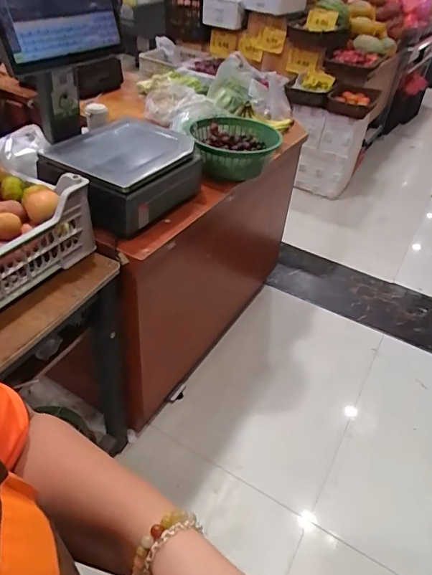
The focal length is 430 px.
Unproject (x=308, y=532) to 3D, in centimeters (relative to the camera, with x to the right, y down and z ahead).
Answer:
(29.3, 78.0, 136.7)

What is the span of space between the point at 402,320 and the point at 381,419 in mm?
592

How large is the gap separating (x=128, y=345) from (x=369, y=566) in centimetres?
98.7

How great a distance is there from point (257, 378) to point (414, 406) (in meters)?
0.628

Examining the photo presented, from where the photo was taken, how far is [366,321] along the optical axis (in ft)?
6.828

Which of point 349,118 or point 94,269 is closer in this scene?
point 94,269

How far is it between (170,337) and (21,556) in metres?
1.356

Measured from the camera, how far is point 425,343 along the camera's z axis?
6.583ft

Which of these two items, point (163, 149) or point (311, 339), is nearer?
point (163, 149)

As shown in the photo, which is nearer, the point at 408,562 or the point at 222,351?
the point at 408,562

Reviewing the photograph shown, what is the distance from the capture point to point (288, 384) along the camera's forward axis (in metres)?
1.836

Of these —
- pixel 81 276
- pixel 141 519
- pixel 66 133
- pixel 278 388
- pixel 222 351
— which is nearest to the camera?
pixel 141 519

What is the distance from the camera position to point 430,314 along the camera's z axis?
212.6cm

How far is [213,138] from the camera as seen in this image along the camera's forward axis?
50.84 inches

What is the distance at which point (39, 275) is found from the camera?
2.977 feet

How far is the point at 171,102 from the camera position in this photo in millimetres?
1523

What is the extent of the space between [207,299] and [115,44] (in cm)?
93.6

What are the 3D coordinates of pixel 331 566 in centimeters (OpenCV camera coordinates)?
(35.5, 85.6, 131.6)

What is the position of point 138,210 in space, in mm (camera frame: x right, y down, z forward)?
(-187, -187, 1042)

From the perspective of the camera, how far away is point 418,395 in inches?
67.22

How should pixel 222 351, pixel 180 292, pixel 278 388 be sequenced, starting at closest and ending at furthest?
pixel 180 292, pixel 278 388, pixel 222 351

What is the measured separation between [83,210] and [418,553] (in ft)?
5.405

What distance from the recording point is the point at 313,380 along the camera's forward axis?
1822 millimetres
